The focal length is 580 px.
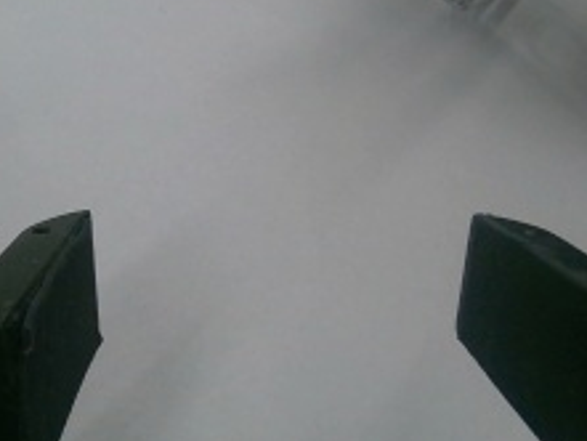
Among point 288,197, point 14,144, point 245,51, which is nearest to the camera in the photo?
point 14,144

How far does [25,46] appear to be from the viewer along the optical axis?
8.13 inches

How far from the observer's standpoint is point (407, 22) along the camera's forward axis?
12.76 inches

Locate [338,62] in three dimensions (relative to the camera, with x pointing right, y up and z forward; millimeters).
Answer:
(20, 74, 279)

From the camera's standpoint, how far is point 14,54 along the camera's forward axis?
0.202 m

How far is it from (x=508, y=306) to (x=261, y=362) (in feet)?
0.312

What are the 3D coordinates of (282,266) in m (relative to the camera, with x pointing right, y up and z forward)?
(-0.004, -0.016, 0.199)

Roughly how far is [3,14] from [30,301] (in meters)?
0.184

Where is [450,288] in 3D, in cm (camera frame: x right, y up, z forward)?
(5.9, -2.6, 22.7)

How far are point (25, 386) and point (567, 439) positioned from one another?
0.239 ft

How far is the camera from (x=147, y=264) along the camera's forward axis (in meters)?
0.178

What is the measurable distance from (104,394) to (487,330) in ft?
0.329

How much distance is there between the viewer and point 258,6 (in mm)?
279

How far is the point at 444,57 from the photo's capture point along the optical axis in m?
0.320

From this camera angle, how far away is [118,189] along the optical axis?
0.619ft

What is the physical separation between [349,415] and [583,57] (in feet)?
1.001

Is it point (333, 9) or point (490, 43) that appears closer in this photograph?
point (333, 9)

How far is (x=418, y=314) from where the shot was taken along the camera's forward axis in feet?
0.698

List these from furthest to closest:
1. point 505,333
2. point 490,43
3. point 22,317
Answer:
point 490,43
point 505,333
point 22,317

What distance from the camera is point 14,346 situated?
6.5cm

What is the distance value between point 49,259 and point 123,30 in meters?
0.178

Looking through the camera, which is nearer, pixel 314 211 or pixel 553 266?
pixel 553 266

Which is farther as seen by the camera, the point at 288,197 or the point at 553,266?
the point at 288,197
